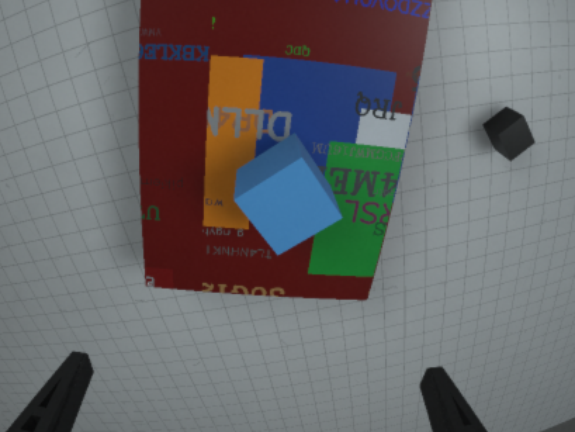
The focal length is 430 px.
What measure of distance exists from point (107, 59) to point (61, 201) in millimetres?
94

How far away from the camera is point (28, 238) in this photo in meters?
0.25

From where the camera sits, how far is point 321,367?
1.036 feet

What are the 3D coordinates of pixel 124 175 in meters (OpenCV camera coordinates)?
(-0.093, -0.023, 0.231)

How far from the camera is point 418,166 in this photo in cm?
24.1

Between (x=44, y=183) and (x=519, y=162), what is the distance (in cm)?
29.6

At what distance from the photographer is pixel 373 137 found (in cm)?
19.7

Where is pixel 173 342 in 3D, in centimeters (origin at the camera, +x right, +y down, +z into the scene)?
(-8.2, 9.3, 29.4)

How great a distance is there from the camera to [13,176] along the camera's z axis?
225mm

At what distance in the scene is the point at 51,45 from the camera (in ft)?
0.63

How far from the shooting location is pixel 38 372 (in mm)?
308

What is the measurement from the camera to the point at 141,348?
0.971 feet
